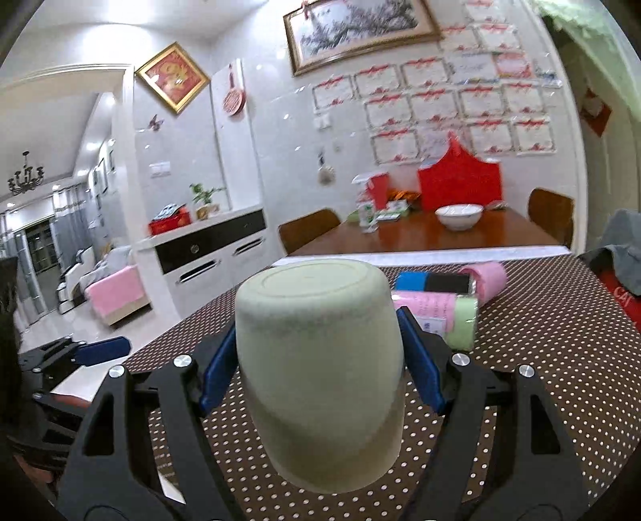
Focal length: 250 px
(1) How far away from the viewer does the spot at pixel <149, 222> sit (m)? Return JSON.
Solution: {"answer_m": 1.248}
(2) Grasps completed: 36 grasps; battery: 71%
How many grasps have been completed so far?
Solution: 36 grasps
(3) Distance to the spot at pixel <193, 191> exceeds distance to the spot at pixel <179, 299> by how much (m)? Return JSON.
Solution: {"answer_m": 0.384}
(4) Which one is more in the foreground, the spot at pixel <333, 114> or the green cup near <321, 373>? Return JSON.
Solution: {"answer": "green cup near <321, 373>"}
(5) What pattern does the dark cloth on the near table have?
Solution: Small white polka dots
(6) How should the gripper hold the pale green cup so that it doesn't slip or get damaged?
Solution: Firmly but gently, by its sides
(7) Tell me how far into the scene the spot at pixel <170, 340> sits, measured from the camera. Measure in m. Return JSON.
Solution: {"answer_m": 0.399}
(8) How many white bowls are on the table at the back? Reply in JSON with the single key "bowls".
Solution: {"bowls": 1}
